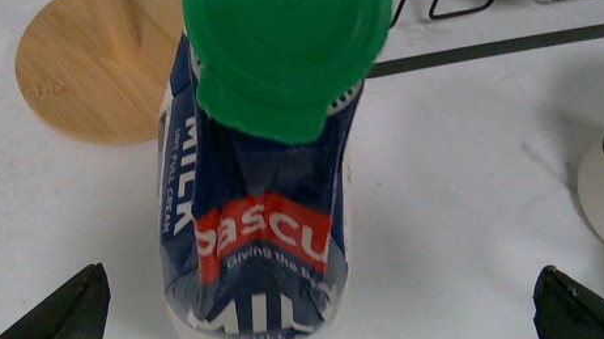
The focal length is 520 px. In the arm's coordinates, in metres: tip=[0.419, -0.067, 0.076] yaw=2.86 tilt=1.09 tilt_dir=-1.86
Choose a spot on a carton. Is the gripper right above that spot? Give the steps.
Carton: pixel (264, 178)
Going straight down, the gripper lands at: (308, 274)
Offset right in the image ≈ -0.009 m
Offset up in the image ≈ 0.009 m
Image right, in the arm's axes = (cos(yaw), sin(yaw)) = (cos(2.86), sin(2.86)) = (-0.961, 0.278)
Image up, in the arm's axes = (-sin(yaw), cos(yaw)) = (-0.278, -0.961)
Move = offset right × image right + offset up × image up = -0.009 × (-0.961, 0.278) + 0.009 × (-0.278, -0.961) = (0.006, -0.011) m
New position = tip + move = (0.419, -0.067) + (0.006, -0.011) = (0.425, -0.078) m
Length of the move = √(0.006² + (-0.011)²) = 0.013 m
Lined up (within 0.02 m)? 0.013 < 0.02, so yes
